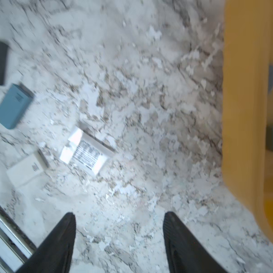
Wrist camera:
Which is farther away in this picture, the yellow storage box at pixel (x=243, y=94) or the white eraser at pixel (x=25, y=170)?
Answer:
The white eraser.
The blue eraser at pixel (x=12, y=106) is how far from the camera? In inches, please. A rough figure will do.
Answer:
About 7 inches.
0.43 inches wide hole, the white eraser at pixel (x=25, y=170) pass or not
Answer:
No.
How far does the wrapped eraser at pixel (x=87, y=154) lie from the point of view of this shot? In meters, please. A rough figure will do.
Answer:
About 0.17 meters.
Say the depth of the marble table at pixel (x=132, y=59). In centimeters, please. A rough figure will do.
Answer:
About 17 centimeters.
